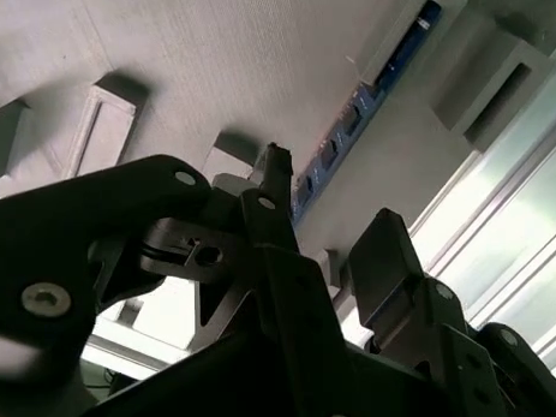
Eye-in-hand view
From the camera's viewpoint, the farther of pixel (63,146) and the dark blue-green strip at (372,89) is pixel (63,146).
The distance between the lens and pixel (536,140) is 18.8cm.
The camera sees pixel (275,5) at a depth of 16.6cm.
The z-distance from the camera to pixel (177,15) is 16.8cm.
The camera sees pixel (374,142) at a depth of 18.7cm.
